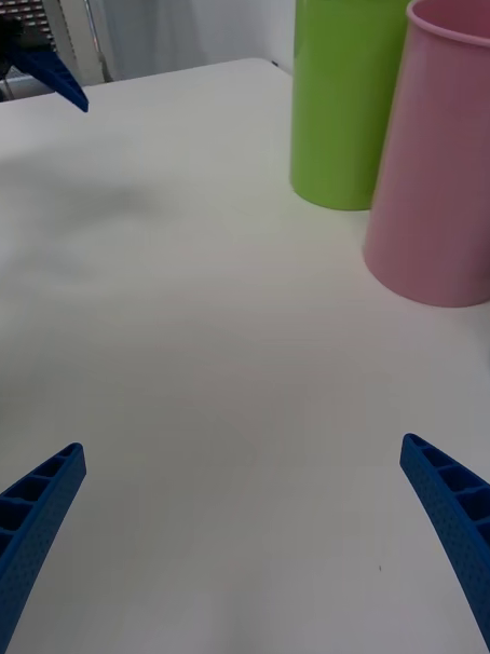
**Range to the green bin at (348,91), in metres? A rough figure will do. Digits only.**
0.43

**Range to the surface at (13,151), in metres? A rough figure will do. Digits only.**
0.65

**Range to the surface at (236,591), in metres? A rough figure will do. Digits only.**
0.26

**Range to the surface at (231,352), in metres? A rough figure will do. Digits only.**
0.38

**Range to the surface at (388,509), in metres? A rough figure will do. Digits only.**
0.29

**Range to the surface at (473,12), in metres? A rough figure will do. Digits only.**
0.36

